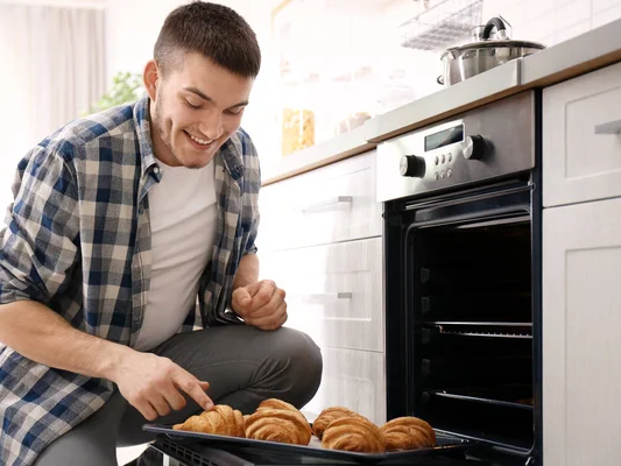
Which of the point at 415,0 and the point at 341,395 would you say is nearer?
the point at 341,395

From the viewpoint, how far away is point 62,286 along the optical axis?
1.71 metres

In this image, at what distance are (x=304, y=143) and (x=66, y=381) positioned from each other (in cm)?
167

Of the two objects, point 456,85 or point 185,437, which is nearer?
point 185,437

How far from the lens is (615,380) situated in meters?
1.28

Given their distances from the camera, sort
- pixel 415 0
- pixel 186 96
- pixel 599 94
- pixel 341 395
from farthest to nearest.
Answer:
pixel 415 0 > pixel 341 395 > pixel 186 96 > pixel 599 94

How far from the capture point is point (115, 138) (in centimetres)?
174

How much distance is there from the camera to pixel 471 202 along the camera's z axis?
1.70m

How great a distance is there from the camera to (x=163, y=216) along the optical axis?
1850 mm

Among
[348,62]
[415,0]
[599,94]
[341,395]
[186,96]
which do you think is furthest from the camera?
[348,62]

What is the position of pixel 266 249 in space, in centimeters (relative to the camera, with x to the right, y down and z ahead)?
(-16, 6, 298)

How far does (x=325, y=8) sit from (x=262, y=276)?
1.17 metres

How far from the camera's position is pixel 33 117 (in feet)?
19.9

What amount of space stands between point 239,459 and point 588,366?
569 mm

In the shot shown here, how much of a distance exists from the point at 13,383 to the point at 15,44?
194 inches

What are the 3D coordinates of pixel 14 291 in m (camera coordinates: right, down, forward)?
(-0.57, 0.11, 1.61)

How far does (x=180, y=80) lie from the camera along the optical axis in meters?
1.66

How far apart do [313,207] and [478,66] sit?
0.77 metres

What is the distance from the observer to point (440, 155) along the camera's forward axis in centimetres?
177

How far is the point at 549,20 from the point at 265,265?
1.27m

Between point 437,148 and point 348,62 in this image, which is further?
point 348,62

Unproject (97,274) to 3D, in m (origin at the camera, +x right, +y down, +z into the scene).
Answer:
(-0.43, 0.08, 1.69)

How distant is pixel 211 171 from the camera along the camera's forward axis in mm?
1946
